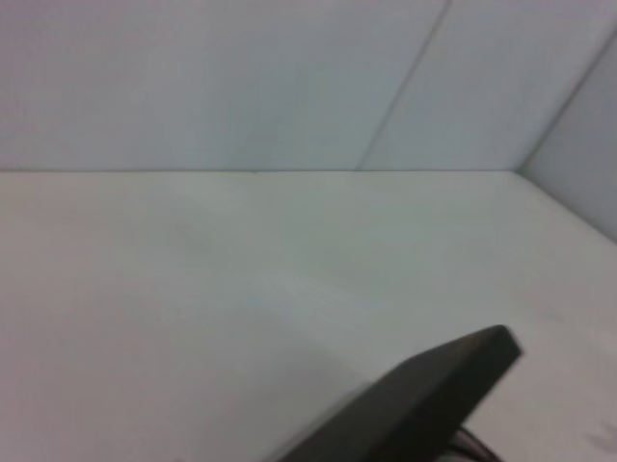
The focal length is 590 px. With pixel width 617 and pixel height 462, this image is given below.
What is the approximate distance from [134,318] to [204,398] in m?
0.057

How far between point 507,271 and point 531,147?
0.362 metres

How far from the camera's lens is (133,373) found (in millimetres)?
270

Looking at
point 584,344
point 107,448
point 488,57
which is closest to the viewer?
point 107,448

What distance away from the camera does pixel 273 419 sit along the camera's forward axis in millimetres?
285

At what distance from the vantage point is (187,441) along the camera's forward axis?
0.254 meters

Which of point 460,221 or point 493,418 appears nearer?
point 493,418

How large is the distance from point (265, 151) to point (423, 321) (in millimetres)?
188

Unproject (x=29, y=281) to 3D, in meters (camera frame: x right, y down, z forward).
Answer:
(-0.133, 0.023, 0.288)

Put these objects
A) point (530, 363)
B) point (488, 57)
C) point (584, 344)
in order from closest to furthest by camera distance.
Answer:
point (530, 363)
point (584, 344)
point (488, 57)

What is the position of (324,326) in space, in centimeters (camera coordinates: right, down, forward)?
(1.4, 5.8, 36.4)

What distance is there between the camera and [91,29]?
316 millimetres

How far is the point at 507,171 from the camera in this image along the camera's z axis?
2.869 ft

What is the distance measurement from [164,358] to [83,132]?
157 mm

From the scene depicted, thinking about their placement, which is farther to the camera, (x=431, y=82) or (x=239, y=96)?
(x=431, y=82)

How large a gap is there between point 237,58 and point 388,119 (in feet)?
0.721

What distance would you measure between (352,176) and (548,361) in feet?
0.808

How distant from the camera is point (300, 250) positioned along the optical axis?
0.425 metres

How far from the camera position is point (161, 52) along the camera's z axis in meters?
0.354

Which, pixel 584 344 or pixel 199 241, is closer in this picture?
pixel 199 241

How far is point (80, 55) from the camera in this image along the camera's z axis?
1.060 feet

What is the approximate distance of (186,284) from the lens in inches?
13.31

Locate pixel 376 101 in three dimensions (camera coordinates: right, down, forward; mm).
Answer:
(67, -121, 535)
